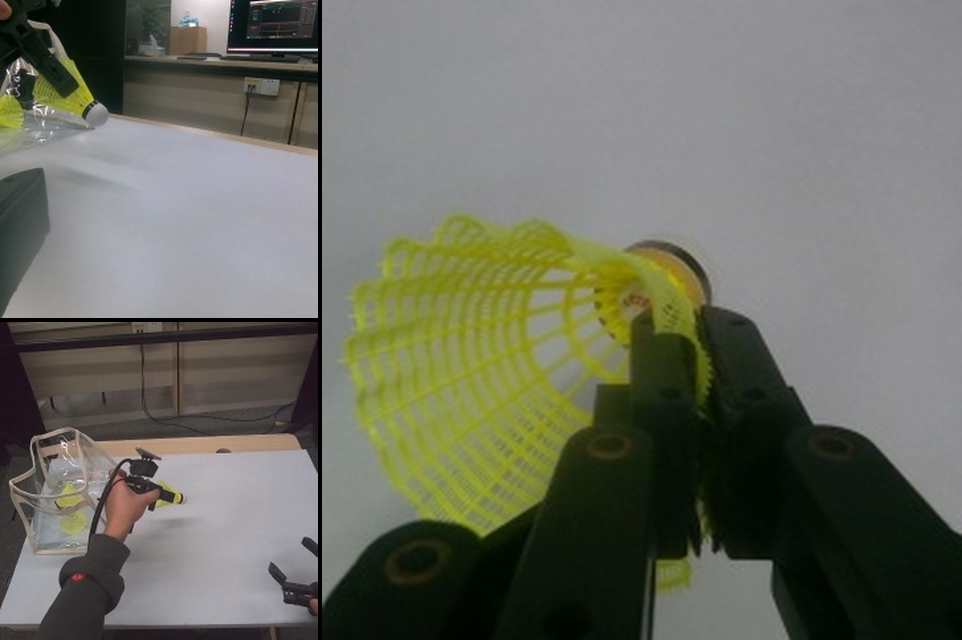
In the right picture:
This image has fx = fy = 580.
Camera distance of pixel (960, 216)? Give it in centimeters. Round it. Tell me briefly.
Pixel (960, 216) sits 32cm from the camera.
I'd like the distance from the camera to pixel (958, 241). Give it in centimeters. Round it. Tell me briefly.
The distance from the camera to pixel (958, 241) is 31cm.
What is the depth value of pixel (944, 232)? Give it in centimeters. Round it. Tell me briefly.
The range from the camera to pixel (944, 232) is 31cm.
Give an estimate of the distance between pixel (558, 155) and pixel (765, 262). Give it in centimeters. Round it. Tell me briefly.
Pixel (558, 155) and pixel (765, 262) sit about 10cm from each other.
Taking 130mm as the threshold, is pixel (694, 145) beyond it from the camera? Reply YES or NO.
YES.
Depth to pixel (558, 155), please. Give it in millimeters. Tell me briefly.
In camera coordinates, pixel (558, 155) has a depth of 233mm.
